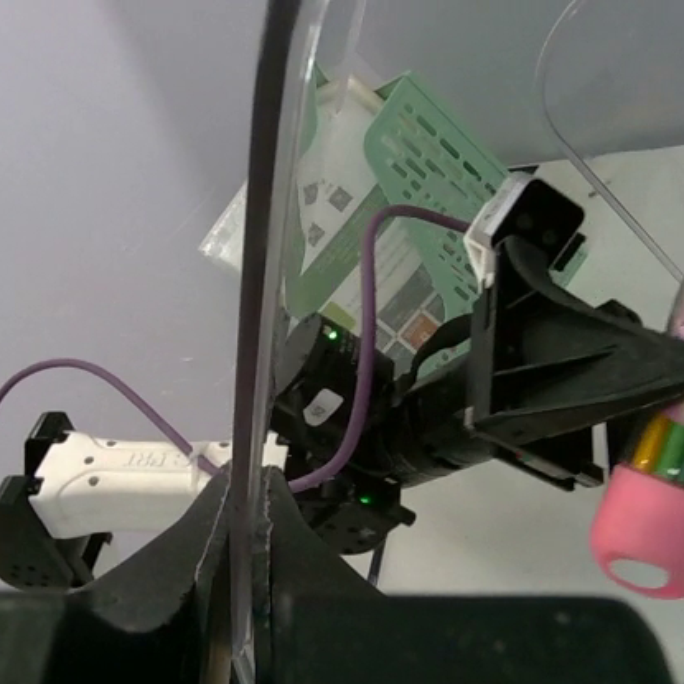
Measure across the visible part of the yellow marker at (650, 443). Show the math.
Real size: about 2.1 cm
Endpoints: (640, 470), (661, 416)
Size in pixels = sqrt((661 - 640)^2 + (470 - 416)^2) = 58 px
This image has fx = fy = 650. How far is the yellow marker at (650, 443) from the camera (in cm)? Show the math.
Distance from the camera = focal length * real size / size in pixels = 650 * 2.1 / 58 = 23.5 cm
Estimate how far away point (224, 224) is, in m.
0.679
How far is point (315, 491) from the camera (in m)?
0.393
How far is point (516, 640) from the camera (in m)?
0.032
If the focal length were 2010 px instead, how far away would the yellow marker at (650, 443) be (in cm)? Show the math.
Distance from the camera = focal length * real size / size in pixels = 2010 * 2.1 / 58 = 72.8 cm
